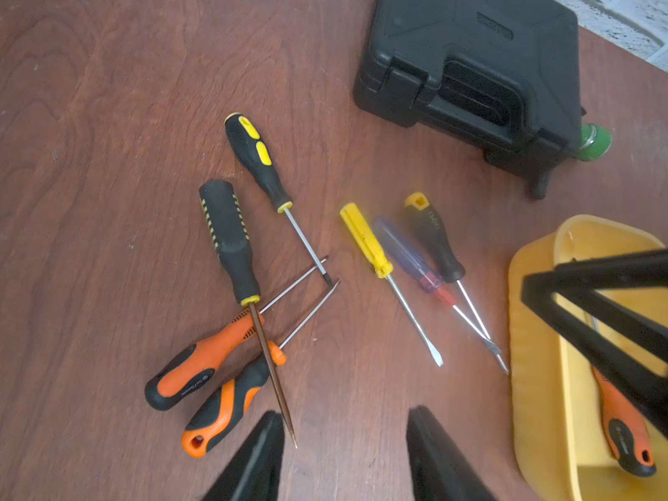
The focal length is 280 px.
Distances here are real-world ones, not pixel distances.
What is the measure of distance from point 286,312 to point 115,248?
13.3 cm

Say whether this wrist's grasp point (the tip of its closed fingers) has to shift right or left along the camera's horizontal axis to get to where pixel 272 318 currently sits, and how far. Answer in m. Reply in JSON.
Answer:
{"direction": "left", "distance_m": 0.054}

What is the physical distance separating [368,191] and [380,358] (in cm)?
14.6

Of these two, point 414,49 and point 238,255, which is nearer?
point 238,255

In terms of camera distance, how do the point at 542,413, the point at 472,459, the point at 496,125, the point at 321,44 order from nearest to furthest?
the point at 542,413 < the point at 472,459 < the point at 496,125 < the point at 321,44

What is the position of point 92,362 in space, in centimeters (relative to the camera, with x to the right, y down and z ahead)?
(-16.3, 7.1, 19.7)

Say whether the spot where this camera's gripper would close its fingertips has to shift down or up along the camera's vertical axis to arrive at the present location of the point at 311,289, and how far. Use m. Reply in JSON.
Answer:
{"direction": "up", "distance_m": 0.021}

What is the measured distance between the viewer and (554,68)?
0.282 meters

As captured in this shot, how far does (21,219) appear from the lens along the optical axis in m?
0.208

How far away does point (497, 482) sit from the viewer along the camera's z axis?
23.5cm

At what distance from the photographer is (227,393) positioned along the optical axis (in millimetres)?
190

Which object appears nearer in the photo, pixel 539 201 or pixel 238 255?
pixel 238 255

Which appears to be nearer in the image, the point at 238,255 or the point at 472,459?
the point at 238,255

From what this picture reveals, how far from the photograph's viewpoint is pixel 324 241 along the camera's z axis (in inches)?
9.96

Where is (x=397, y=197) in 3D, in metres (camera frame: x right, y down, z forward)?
(0.065, -0.050, 0.280)

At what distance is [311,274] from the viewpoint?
24.4cm

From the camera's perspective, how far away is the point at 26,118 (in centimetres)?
22.6

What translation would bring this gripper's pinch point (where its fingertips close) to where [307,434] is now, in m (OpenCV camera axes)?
(-0.025, 0.080, 0.120)

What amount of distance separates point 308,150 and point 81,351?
0.224 metres

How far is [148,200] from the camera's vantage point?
0.754ft

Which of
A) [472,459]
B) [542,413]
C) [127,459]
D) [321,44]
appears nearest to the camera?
[127,459]

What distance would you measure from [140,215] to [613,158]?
0.569 meters

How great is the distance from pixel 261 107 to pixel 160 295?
178 mm

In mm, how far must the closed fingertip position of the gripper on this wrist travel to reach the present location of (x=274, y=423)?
26

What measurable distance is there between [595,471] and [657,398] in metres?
0.249

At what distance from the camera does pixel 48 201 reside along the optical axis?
8.46 inches

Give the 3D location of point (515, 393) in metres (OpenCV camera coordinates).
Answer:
(0.166, 0.122, 0.244)
